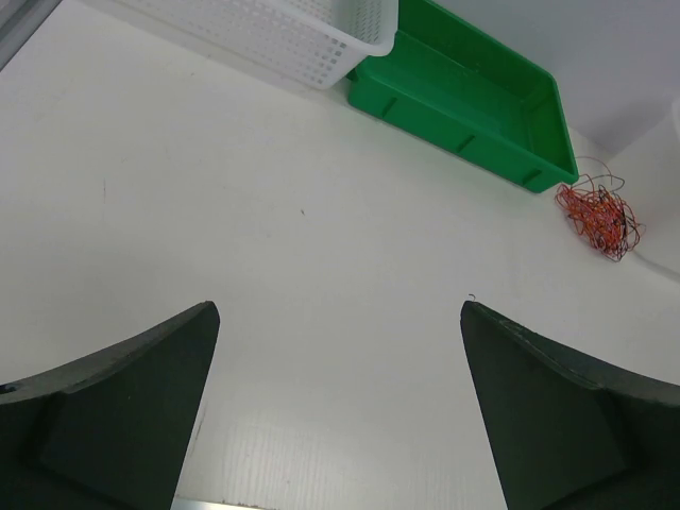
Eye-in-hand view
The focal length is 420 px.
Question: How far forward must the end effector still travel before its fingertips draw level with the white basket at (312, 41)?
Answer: 38 cm from the fingertips.

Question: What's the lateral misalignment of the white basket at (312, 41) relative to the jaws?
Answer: 3 cm to the left, approximately.

